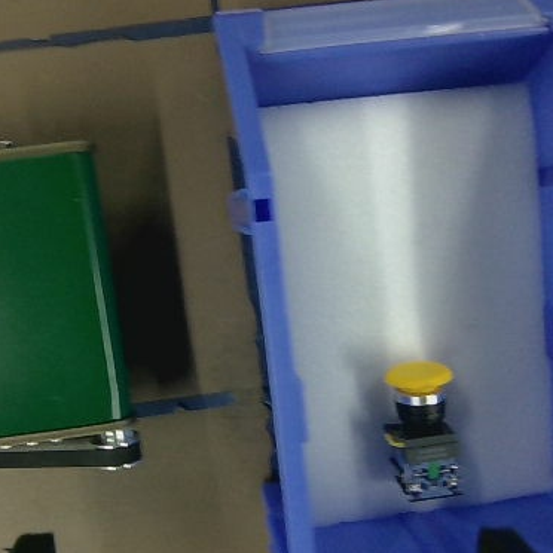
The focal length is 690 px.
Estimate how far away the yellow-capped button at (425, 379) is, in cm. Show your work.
Real size ≈ 3.8 cm
Opposite edges: (385, 379), (452, 379)
Size in the image = 452 − 385 = 67 px
Depth = focal length × real size ÷ size in the image = 690 × 3.8 ÷ 67 = 39.1 cm
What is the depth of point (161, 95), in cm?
43.6
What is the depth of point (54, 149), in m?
0.368
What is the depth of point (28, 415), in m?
0.385
